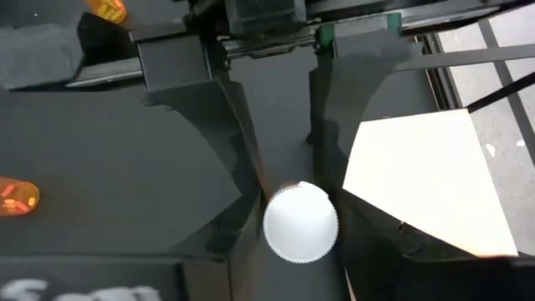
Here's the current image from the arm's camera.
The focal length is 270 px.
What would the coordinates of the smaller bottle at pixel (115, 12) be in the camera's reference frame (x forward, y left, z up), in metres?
0.366, 0.208, 0.189

